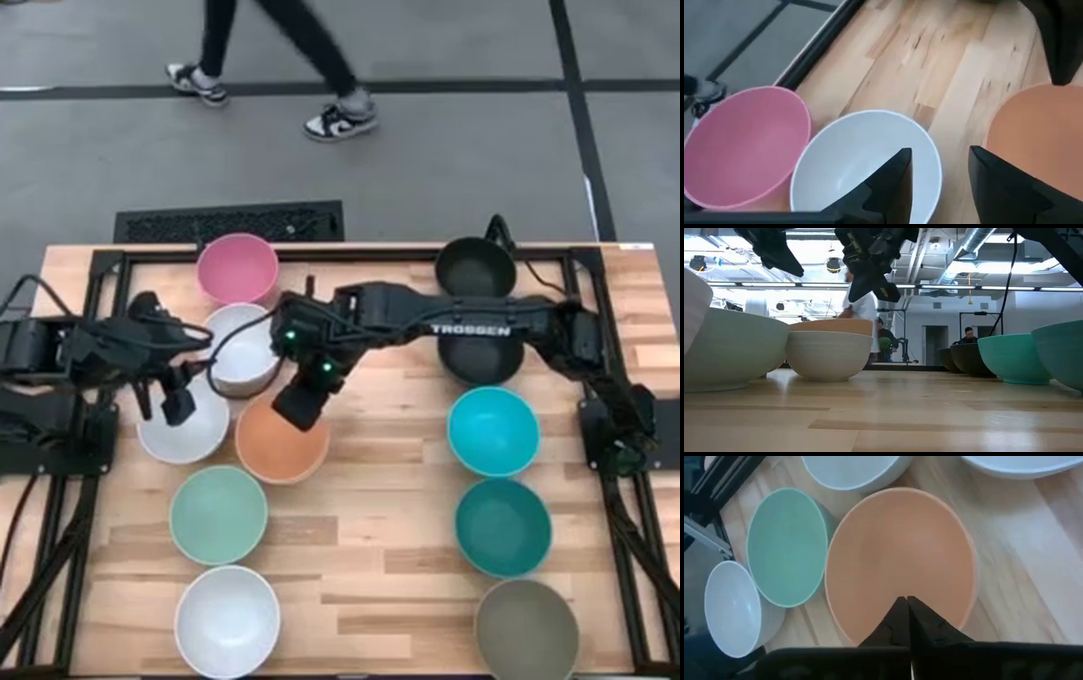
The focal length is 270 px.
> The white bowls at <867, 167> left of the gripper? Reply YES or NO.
YES.
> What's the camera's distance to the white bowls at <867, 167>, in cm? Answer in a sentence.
Relative to the camera, the white bowls at <867, 167> sit at a depth of 32.7 cm.
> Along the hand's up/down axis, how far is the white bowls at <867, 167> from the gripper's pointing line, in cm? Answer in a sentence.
The gripper's vertical error to the white bowls at <867, 167>, expressed in its own frame, is 11.9 cm down.
